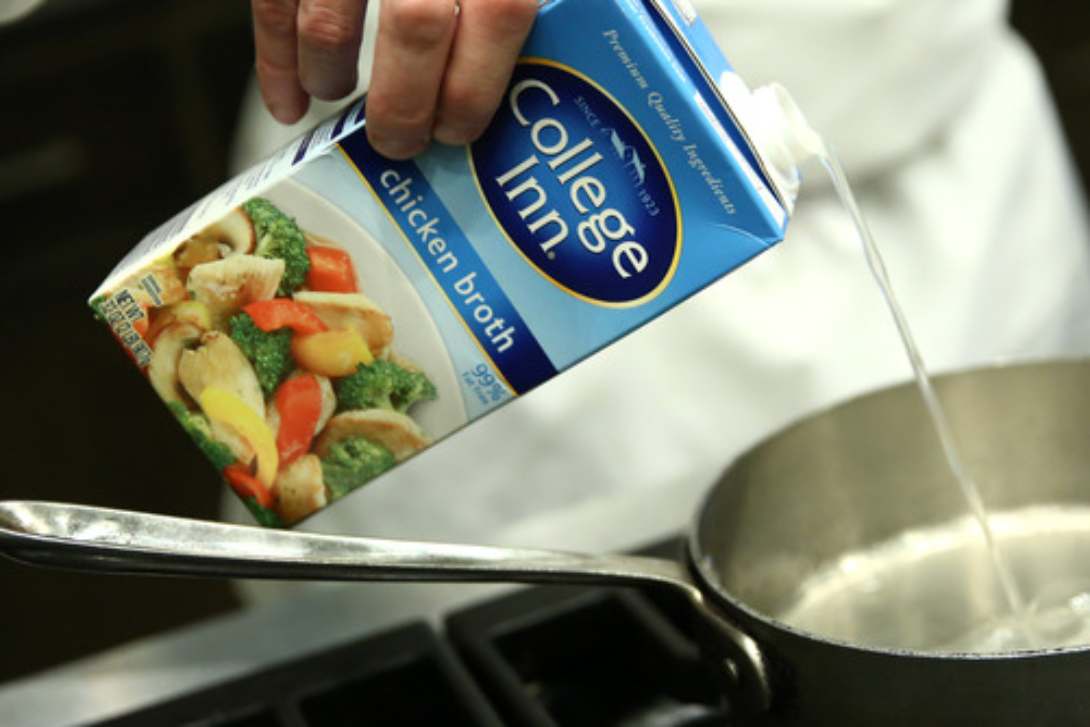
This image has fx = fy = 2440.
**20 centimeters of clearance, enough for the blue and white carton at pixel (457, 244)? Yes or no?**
Yes

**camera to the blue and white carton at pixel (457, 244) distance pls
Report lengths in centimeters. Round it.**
Looks like 72 centimeters.

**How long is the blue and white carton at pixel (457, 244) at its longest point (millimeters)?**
203 millimeters.

